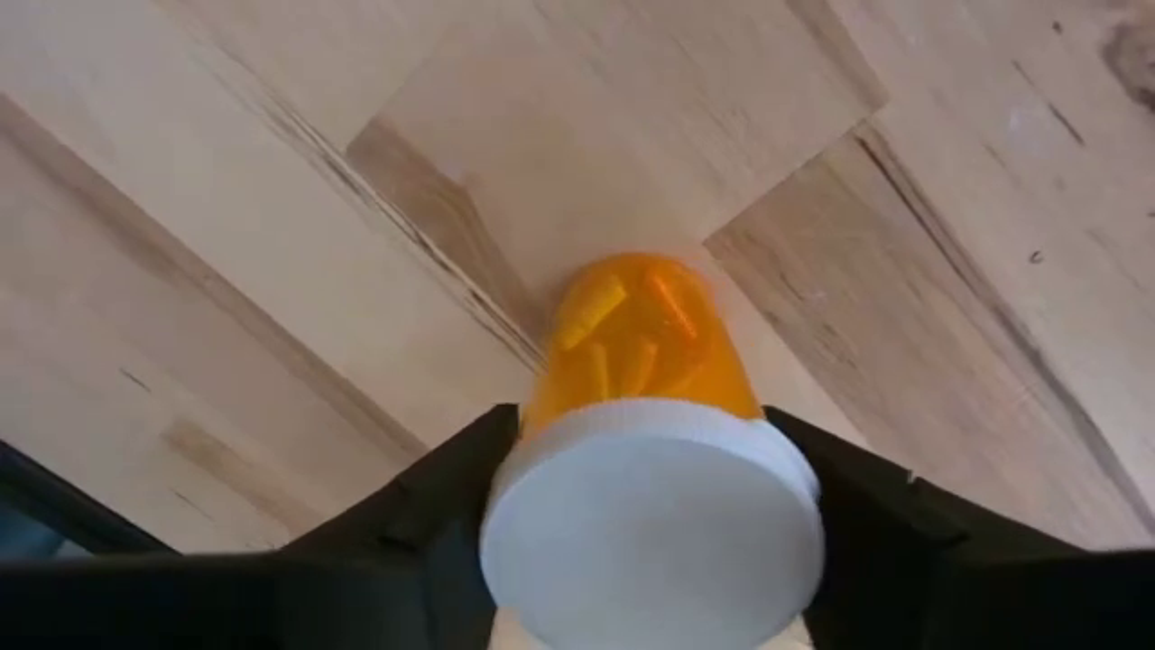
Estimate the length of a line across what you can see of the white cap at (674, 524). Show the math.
Actual size ≈ 4.3 cm
Opposite edges: (484, 524), (820, 524)
Size in the image = 820 - 484 = 336 px
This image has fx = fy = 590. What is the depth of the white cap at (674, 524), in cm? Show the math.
Depth = focal length × actual size / size in the image = 590 × 4.3 / 336 = 7.6 cm
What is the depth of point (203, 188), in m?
0.13
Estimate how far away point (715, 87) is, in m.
0.11
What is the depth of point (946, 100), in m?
0.11
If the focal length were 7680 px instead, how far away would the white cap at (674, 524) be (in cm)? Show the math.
Depth = focal length × actual size / size in the image = 7680 × 4.3 / 336 = 98.3 cm
